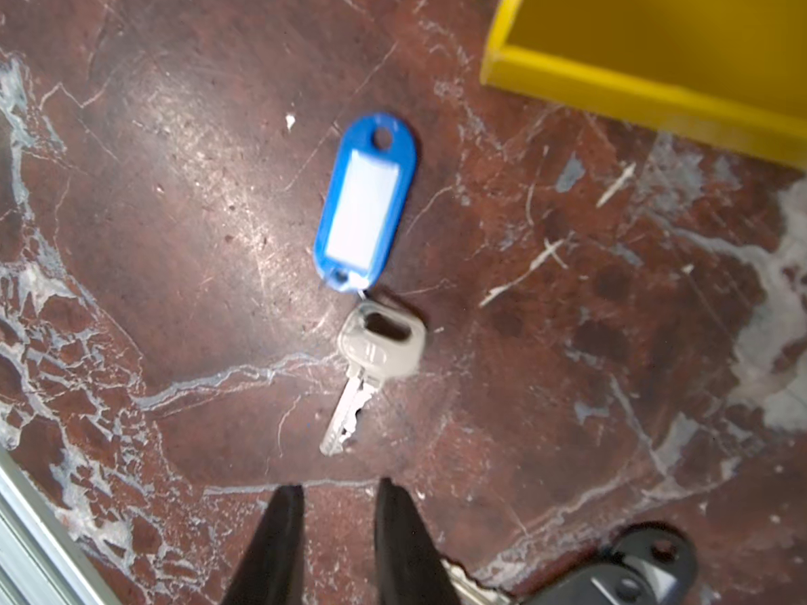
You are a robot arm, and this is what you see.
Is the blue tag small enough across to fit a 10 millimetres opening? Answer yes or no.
no
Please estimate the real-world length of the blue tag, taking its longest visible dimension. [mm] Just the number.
50
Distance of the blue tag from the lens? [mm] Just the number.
129
